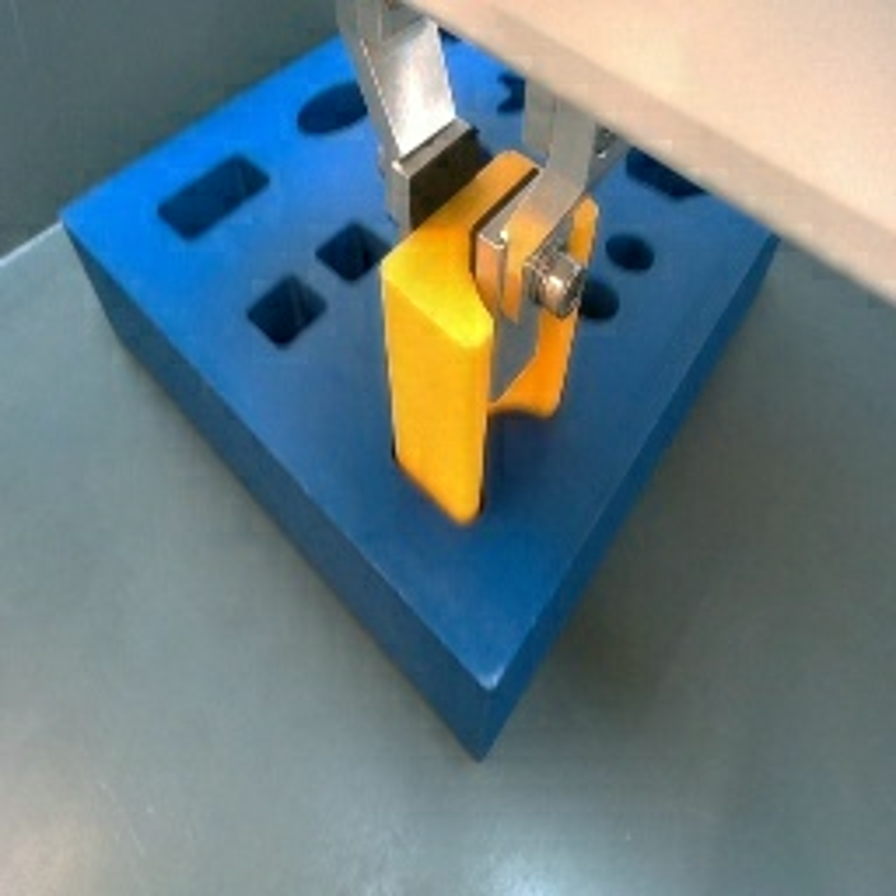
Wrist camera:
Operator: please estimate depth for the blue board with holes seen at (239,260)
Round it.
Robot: About 21 centimeters.
